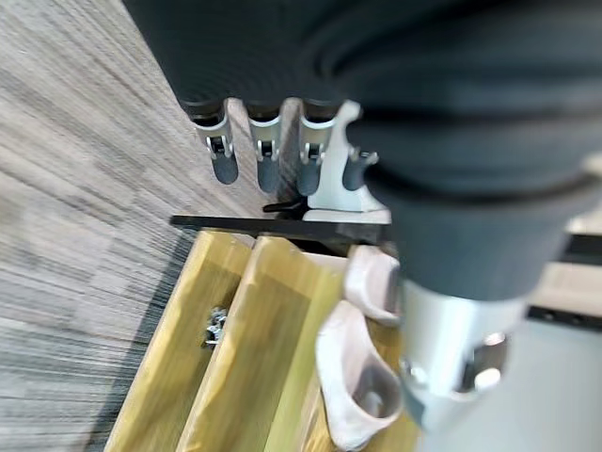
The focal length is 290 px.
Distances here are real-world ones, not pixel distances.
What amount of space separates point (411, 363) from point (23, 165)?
637mm

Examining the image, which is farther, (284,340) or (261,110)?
(284,340)

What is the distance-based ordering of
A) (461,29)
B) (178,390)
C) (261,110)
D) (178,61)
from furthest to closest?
(178,390), (261,110), (178,61), (461,29)

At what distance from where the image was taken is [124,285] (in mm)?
598

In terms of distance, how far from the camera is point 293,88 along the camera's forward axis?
71 millimetres

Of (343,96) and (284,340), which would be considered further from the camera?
(284,340)

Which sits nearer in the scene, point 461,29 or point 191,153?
point 461,29

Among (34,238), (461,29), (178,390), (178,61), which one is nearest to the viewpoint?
(461,29)

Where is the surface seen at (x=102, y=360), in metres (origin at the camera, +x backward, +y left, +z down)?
(-0.581, 0.406, 0.232)

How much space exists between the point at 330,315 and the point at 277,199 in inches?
24.92

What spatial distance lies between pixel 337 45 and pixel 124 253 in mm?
658

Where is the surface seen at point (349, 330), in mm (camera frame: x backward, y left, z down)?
(-334, -49, 100)

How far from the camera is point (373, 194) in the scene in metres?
0.061

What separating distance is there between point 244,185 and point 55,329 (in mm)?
505

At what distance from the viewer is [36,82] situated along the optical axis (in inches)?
18.15

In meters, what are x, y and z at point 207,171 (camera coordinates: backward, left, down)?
(-0.715, 0.242, -0.174)

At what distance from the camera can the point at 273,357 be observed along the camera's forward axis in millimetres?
539

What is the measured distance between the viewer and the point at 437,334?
62 millimetres

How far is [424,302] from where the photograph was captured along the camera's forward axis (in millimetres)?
60

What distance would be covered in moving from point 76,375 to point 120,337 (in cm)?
9.2

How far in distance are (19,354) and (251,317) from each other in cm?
39.0

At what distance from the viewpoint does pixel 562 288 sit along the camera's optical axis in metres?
0.414

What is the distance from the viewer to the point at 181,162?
0.660 m
